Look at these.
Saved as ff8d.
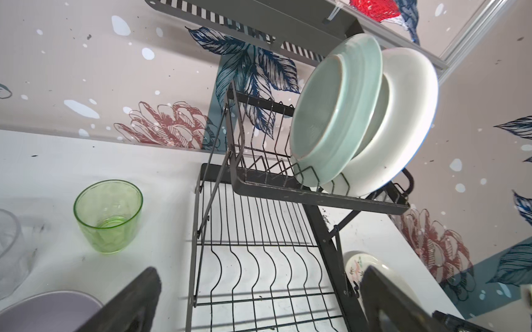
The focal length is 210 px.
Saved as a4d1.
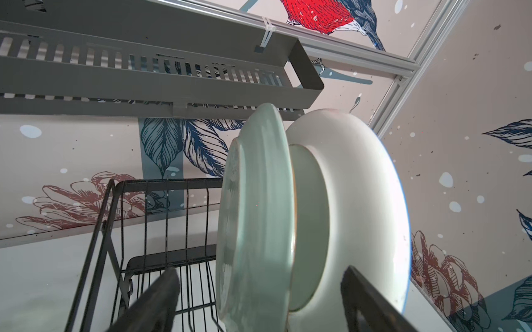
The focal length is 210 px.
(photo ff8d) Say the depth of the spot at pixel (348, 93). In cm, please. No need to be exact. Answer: The depth is 22 centimeters.
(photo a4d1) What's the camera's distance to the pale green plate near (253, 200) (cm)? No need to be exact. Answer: It's roughly 12 centimeters from the lens.
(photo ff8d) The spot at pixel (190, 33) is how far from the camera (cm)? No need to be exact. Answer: It's 43 centimeters away.
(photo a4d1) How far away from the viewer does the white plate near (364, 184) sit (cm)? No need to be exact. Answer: The camera is 12 centimeters from the white plate near (364, 184).
